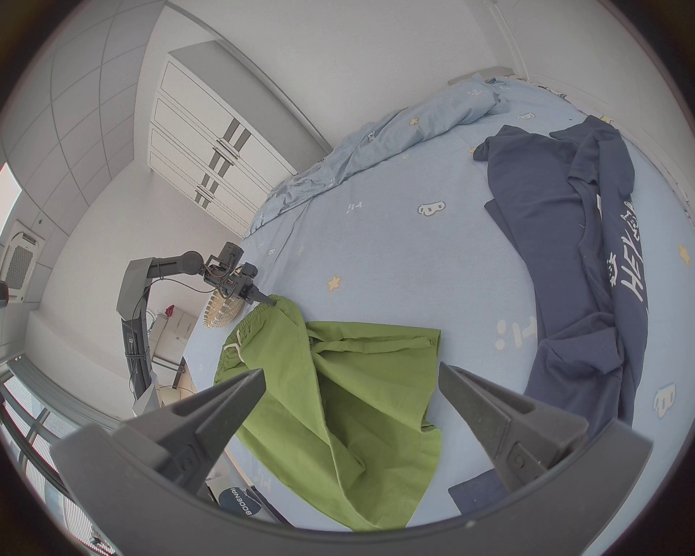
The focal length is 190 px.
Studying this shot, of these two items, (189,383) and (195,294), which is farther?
(195,294)

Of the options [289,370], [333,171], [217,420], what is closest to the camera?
[217,420]

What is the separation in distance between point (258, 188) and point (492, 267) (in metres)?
1.848

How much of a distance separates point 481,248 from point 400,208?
19.5 centimetres

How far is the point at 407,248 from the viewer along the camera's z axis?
1.000ft

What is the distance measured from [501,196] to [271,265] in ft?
2.163

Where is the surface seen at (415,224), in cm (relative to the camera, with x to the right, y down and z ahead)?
(12.6, -9.9, 32.3)

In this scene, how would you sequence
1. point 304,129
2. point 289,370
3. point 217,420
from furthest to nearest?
point 304,129, point 289,370, point 217,420

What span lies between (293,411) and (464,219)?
384 millimetres

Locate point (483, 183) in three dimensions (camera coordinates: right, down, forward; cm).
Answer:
(24.6, -17.1, 26.8)

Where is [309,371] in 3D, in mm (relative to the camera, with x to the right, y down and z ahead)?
(-47, 119, 223)

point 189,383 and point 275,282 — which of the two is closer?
point 275,282

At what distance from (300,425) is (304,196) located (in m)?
0.844

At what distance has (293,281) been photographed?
476 mm

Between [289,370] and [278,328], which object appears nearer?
[289,370]

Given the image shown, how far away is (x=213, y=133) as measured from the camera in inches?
41.40

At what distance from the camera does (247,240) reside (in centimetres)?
123.4

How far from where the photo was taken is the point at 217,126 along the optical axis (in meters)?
0.998

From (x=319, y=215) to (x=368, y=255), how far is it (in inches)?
13.23

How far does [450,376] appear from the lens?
0.078 m

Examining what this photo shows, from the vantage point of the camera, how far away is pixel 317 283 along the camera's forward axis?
409 millimetres

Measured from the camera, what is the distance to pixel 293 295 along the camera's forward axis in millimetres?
444

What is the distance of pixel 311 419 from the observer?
0.204 meters
